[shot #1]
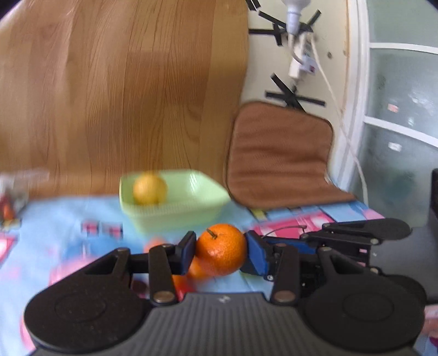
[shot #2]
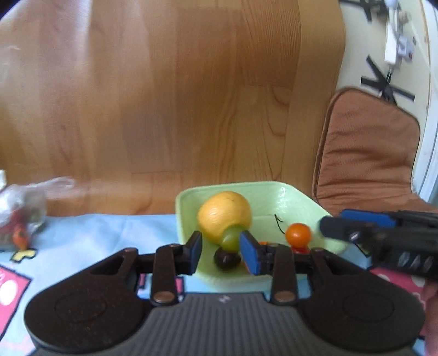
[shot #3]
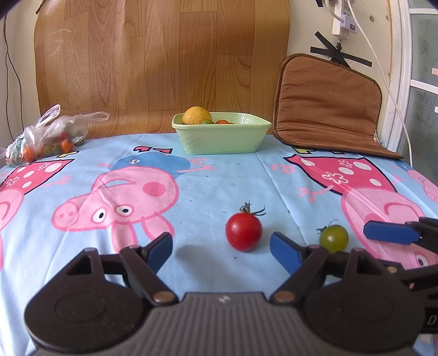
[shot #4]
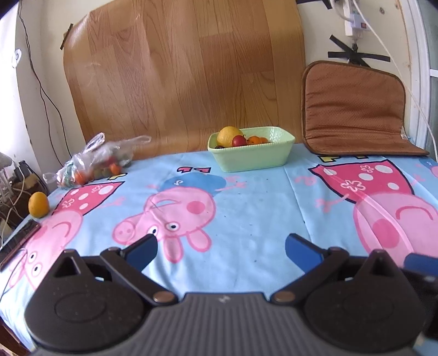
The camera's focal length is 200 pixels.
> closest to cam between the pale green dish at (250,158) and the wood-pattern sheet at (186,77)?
The pale green dish
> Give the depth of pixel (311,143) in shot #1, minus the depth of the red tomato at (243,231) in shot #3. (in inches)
16 inches
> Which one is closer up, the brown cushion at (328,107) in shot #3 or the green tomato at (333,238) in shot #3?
The green tomato
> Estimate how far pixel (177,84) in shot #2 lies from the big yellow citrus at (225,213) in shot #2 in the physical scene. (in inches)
~8 inches
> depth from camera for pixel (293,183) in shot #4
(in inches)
~13 inches
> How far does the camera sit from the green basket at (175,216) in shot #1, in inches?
~11 inches
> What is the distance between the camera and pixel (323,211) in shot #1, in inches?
~16 inches
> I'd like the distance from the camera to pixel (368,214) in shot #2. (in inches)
~6 inches
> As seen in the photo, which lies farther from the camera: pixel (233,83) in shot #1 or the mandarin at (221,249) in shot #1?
Pixel (233,83) in shot #1
